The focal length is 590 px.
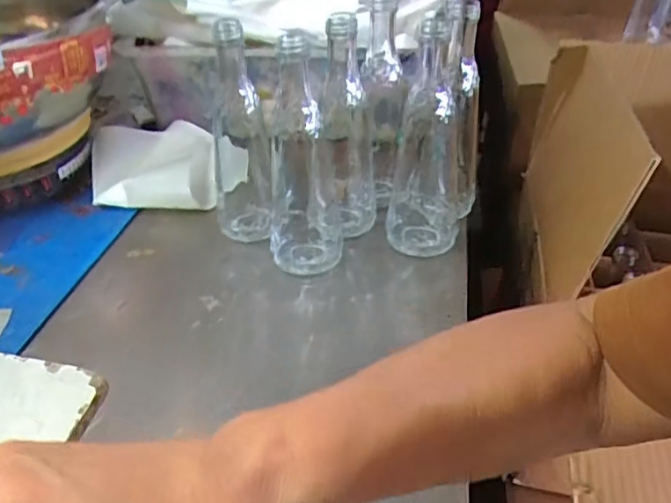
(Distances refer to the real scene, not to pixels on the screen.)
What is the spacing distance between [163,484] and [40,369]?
186mm

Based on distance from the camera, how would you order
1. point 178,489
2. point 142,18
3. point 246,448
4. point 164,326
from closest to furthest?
point 178,489 < point 246,448 < point 164,326 < point 142,18

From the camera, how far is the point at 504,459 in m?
0.268

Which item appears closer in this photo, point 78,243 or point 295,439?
point 295,439

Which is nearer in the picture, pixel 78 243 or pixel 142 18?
pixel 78 243

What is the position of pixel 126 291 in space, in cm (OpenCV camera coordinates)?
(-19.9, 3.8, 54.8)

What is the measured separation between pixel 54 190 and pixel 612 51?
694 mm

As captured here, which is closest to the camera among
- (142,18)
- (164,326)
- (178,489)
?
(178,489)

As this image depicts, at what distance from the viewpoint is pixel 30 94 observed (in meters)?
0.541

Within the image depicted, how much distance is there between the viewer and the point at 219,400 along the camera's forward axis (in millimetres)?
457

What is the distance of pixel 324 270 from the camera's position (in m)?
0.561

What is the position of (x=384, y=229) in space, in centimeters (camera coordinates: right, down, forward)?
(5.1, -2.2, 61.3)

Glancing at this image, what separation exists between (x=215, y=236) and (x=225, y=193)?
47 mm

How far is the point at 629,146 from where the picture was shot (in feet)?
2.733

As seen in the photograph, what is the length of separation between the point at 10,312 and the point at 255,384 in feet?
0.790

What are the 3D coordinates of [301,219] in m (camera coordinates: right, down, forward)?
(-0.035, -0.032, 0.589)

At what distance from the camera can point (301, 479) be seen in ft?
0.589

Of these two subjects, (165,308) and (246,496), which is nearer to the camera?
(246,496)

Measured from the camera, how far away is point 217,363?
48.1cm

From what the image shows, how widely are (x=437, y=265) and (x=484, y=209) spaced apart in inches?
19.61

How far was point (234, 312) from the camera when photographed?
521 millimetres

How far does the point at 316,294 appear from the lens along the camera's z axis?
54.0 cm

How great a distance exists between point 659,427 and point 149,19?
73.2 centimetres
